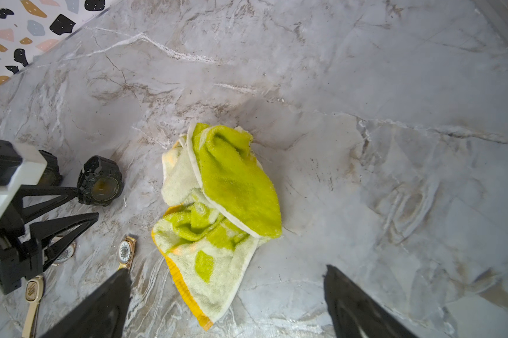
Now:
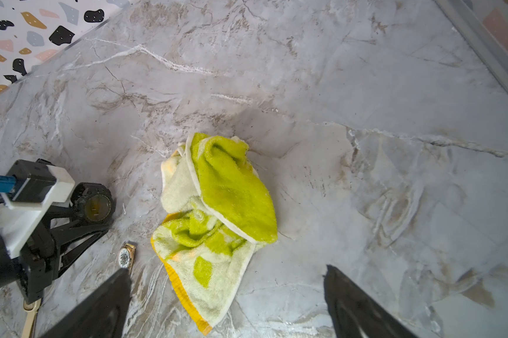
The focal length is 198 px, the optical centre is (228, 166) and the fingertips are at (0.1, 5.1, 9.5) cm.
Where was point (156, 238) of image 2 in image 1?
[156, 231]
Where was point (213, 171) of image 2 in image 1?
[215, 162]
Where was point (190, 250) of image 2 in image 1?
[191, 244]
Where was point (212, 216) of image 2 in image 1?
[214, 209]
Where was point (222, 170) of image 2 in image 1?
[225, 161]
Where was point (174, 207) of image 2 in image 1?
[175, 199]
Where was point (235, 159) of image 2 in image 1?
[238, 150]
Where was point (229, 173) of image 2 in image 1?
[231, 164]
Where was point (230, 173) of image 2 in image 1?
[233, 164]
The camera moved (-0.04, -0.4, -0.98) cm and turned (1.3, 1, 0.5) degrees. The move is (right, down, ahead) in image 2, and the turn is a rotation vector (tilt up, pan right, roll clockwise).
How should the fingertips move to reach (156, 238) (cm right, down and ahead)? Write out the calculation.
In image 1: (156, 231)
Lens distortion: small
With the camera's turn undone = (156, 231) rotated by (-1.3, -1, -0.5) degrees = (152, 237)
Parallax in x = 152 - 156 = -4 px, too small to triangulate
Estimated depth ~ 26.8 cm
Right of the camera ~ -9.8 cm
Down from the camera ~ 9.2 cm
From the fingertips = (right, down, depth) - fingertips = (-9.8, 9.2, 26.8) - (0.1, 5.1, 9.5) = (-9.9, 4.1, 17.3) cm
Would the fingertips close on that exact spot? no
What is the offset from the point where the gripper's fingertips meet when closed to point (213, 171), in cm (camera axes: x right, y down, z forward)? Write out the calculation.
In image 1: (215, 162)
Lens distortion: small
With the camera's turn undone = (215, 162) rotated by (-1.3, -1, -0.5) degrees = (212, 167)
Parallax in y = 167 - 171 = -4 px, too small to triangulate
Estimated depth ~ 21.2 cm
Right of the camera = (x - centre x) * depth / focal length = (213 - 228) * 21.2 / 198 = -1.6 cm
Down from the camera = (y - centre y) * depth / focal length = (171 - 166) * 21.2 / 198 = 0.5 cm
From the fingertips = (right, down, depth) - fingertips = (-1.6, 0.5, 21.2) - (0.1, 5.1, 9.5) = (-1.7, -4.6, 11.7) cm
Would the fingertips close on that exact spot? no
